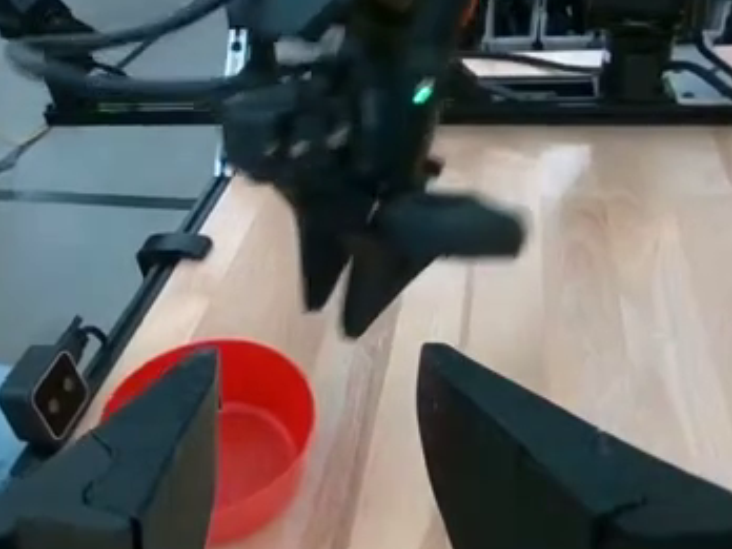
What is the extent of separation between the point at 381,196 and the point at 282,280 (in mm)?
217

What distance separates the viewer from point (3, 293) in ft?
5.847

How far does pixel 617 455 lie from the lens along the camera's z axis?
0.241ft

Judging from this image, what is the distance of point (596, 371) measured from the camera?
43.9 cm

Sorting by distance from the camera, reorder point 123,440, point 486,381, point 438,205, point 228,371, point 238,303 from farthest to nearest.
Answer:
point 238,303, point 228,371, point 438,205, point 486,381, point 123,440

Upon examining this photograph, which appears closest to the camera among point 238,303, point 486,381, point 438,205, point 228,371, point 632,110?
point 486,381

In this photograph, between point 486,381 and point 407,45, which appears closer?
point 486,381

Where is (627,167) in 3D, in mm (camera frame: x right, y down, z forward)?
(217, -91, 618)

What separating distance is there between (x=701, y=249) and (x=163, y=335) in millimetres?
387

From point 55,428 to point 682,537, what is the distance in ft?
1.306

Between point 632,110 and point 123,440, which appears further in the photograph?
point 632,110

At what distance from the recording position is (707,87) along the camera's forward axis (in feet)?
2.214

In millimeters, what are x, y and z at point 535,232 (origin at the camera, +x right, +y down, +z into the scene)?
(126, -33, 552)

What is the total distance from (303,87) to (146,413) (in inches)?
9.63

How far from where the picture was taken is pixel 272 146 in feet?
0.951

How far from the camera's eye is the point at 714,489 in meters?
0.069

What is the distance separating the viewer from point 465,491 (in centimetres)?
9.0

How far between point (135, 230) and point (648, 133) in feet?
5.391

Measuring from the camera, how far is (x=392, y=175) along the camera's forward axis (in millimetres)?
316

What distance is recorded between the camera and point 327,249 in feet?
1.275

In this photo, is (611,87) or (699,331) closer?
(699,331)

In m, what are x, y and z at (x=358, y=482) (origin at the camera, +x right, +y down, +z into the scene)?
(-0.006, 0.113, 0.378)

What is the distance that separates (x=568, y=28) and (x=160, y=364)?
2174 mm
